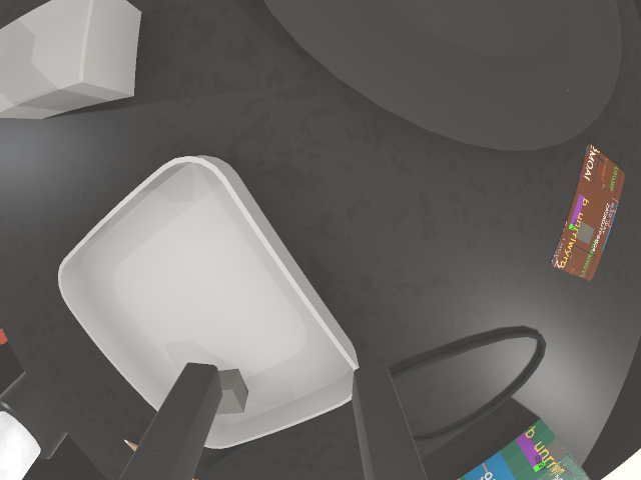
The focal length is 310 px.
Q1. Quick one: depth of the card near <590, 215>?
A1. 15.6 cm

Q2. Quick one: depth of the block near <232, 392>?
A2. 15.3 cm

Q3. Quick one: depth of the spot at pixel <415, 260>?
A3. 16.0 cm

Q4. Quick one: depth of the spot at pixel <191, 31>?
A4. 12.4 cm

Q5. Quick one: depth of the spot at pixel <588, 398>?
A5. 21.0 cm

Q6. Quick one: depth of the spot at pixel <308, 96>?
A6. 13.6 cm

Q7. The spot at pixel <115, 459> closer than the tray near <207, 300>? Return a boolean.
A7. false

